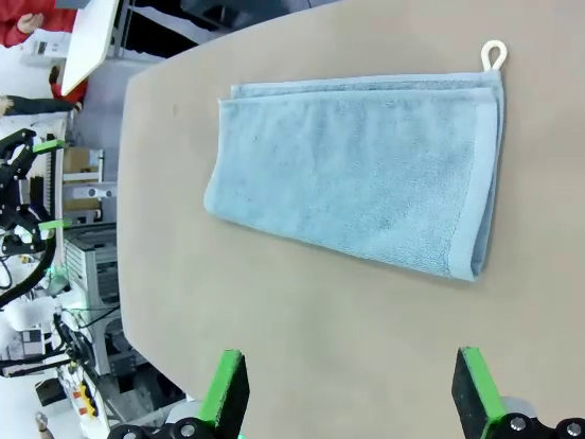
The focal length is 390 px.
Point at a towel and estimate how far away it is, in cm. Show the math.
Location: (361, 170)
Opposite edges: (341, 253), (366, 77)
Size in pixels = sqrt((366 - 341)**2 + (253 - 77)**2) = 178 px
Physical size ~ 17.7 cm
Distance = focal length * physical size / size in pixels = 390 * 17.7 / 178 = 38.8 cm
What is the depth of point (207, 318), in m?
0.561
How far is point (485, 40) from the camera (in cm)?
27.0
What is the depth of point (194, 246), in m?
0.557
